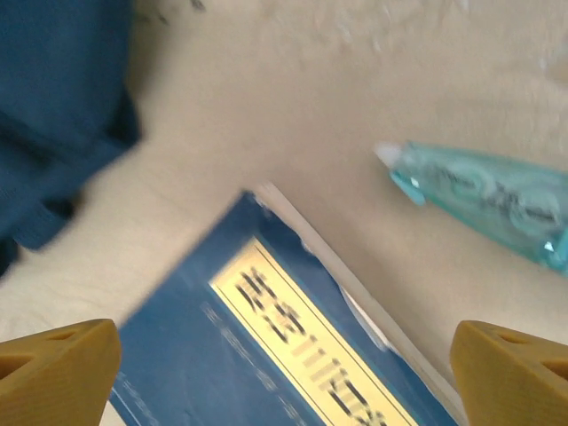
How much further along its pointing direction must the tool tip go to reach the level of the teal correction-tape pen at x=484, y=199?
3.4 cm.

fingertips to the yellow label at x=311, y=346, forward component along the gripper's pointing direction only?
2.5 cm forward.

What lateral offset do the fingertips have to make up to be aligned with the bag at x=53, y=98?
From here, 9.0 cm left.

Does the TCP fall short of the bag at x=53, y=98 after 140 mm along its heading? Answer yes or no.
No.

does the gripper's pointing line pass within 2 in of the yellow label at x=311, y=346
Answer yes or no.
Yes.

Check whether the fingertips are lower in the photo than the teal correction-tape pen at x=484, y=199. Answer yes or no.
Yes.

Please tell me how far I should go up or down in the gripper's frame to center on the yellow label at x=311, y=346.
Go 3.1 cm down.

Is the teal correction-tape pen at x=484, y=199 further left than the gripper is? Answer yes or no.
No.

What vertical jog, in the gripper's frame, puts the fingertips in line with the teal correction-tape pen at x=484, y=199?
Go 2.6 cm up.

